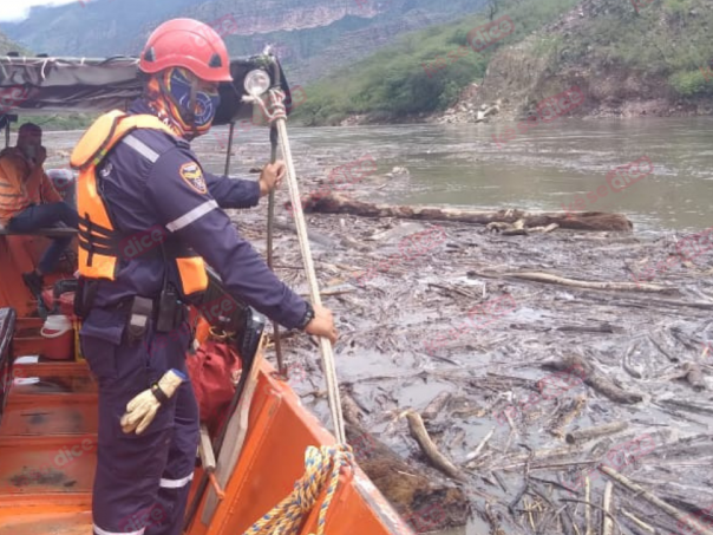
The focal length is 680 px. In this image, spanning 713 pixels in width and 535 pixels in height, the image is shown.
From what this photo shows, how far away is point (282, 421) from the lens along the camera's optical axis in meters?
2.82

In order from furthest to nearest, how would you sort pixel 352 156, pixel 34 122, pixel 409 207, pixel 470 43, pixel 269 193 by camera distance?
pixel 470 43
pixel 352 156
pixel 409 207
pixel 34 122
pixel 269 193

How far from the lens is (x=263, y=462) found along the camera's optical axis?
2.84 meters

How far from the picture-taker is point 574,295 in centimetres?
769

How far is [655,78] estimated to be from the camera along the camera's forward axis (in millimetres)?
38488

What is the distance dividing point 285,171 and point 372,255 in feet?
23.1

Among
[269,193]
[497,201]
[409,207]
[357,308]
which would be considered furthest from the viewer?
[497,201]

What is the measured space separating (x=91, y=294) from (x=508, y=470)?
293 centimetres

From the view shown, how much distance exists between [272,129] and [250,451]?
54.3 inches

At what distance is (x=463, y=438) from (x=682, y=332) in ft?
9.61

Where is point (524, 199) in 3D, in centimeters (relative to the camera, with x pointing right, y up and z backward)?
(360, 147, -1489)

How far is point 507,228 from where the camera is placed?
436 inches

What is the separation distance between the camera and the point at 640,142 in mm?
24860

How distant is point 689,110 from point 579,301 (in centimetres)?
3351

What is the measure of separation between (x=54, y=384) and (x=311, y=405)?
6.29 ft

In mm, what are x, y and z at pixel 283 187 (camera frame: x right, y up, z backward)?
(-1906, 2100, -17758)

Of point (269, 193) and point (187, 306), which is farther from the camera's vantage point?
point (269, 193)

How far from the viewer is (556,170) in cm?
1887

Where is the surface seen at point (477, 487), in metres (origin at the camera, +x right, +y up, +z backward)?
(0.71, -1.30, -4.06)

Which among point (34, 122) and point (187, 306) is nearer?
point (187, 306)

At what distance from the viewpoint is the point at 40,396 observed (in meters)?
3.89

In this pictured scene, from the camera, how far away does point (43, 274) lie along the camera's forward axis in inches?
216

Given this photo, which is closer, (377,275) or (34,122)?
(34,122)
